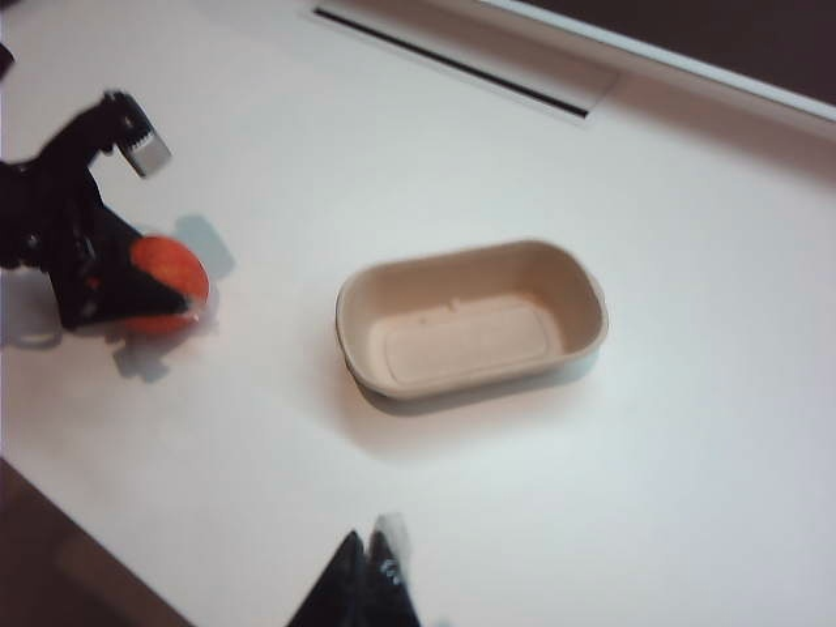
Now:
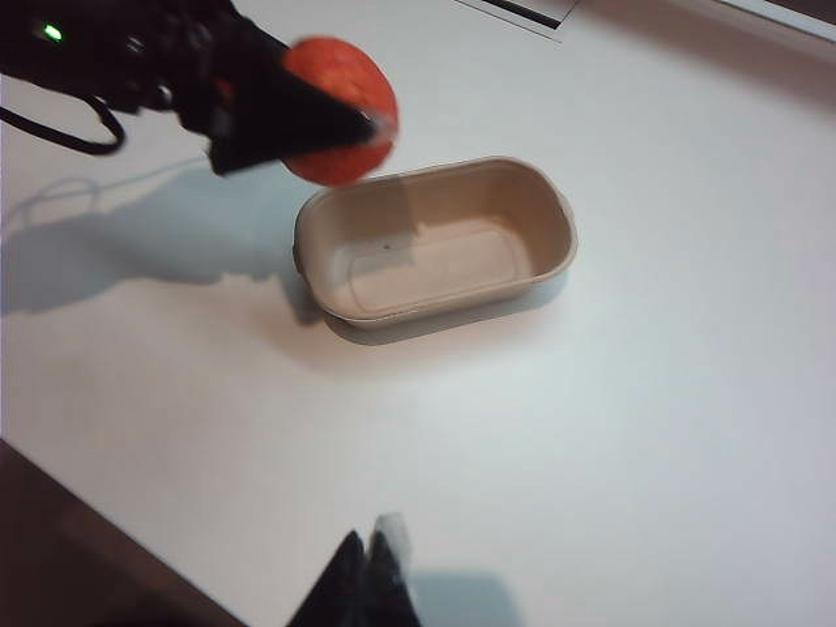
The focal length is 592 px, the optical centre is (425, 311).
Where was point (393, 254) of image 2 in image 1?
[428, 328]
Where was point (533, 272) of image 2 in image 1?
[564, 349]
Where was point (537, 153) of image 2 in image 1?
[568, 233]
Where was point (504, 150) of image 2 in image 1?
[536, 231]
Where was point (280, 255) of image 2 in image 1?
[320, 326]
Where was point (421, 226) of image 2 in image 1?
[455, 302]
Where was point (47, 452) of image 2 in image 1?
[92, 513]
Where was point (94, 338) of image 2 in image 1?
[143, 403]
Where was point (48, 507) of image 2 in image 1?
[88, 567]
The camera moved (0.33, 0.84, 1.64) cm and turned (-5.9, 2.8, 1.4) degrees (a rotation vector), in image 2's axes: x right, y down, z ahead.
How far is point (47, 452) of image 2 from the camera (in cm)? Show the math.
In image 1: (92, 513)
Lens distortion: small
Without the rotation = (92, 513) rotated by (5.9, -2.8, -1.4) degrees = (68, 460)
Disparity in x = 68 - 47 = 21 px
Pixels from centre = 68 - 425 = -357 px
Depth = (focal length × move right - pixels from centre × move ahead) / disparity = (592 × 0.33 - (-357) × 1.64) / 21 = (195.36 - (-585.48)) / 21 = 780.84 / 21 = 37.2 cm
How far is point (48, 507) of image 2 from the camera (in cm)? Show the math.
In image 1: (88, 567)
Lens distortion: small
Without the rotation = (88, 567) rotated by (5.9, -2.8, -1.4) degrees = (68, 512)
Disparity in x = 68 - 48 = 20 px
Pixels from centre = 68 - 425 = -357 px
Depth = (focal length × move right - pixels from centre × move ahead) / disparity = (592 × 0.33 - (-357) × 1.64) / 20 = (195.36 - (-585.48)) / 20 = 780.84 / 20 = 39.0 cm
